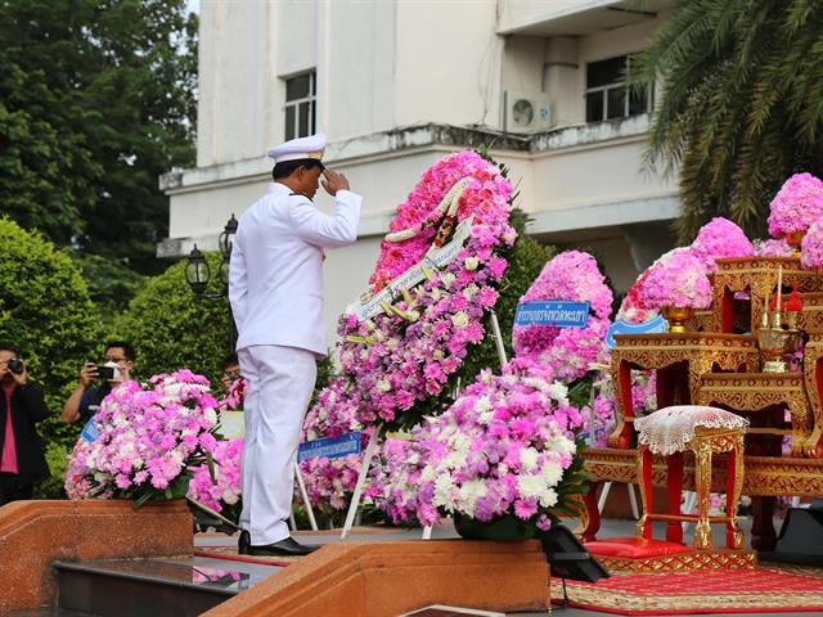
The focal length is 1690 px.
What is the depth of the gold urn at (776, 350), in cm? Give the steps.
Edge pixels: (778, 328), (778, 373)
Actual size ≈ 25.7 cm
Size in the image = 373 − 328 = 45 px
Depth = focal length × actual size / size in the image = 1690 × 25.7 / 45 = 965.2 cm
